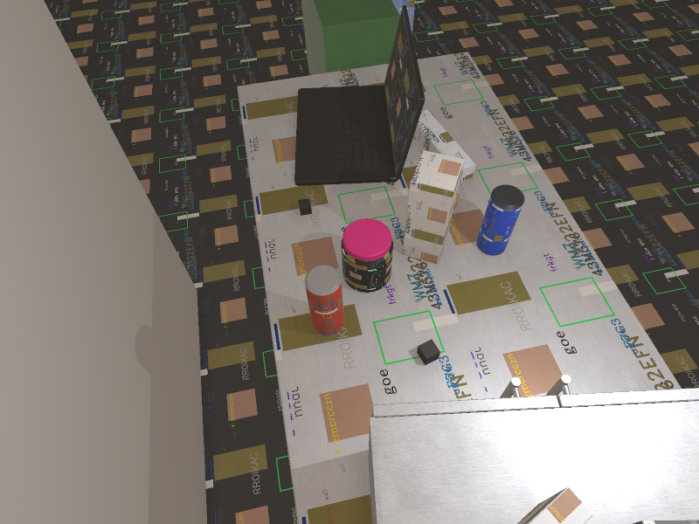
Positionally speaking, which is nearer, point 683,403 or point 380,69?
point 683,403

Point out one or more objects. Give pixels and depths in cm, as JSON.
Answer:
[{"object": "block", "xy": [428, 352], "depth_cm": 75.0}, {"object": "jar", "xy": [367, 255], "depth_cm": 75.8}, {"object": "box", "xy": [441, 142], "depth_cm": 100.3}]

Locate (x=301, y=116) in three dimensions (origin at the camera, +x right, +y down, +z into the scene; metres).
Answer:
(-0.109, -0.328, 1.101)

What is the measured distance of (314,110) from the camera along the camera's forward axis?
1112 millimetres

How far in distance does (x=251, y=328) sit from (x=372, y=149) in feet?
3.125

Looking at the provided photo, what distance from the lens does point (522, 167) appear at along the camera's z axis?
3.312ft

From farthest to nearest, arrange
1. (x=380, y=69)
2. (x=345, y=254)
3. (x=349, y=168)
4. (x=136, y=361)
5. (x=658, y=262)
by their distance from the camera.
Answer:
(x=658, y=262)
(x=380, y=69)
(x=136, y=361)
(x=349, y=168)
(x=345, y=254)

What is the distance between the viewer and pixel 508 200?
30.70 inches

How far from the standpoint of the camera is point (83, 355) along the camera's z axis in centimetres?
84.5

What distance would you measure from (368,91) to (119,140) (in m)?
1.681

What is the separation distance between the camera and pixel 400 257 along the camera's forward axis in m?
0.885

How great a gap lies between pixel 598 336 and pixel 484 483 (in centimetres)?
41.1

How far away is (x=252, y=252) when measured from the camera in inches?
76.65

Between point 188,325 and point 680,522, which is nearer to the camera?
point 680,522

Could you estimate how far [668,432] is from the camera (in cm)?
51.4

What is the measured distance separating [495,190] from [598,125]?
1891mm

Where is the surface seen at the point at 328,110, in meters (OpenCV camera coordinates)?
(-0.049, -0.345, 1.111)

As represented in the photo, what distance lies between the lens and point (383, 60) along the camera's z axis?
6.536ft
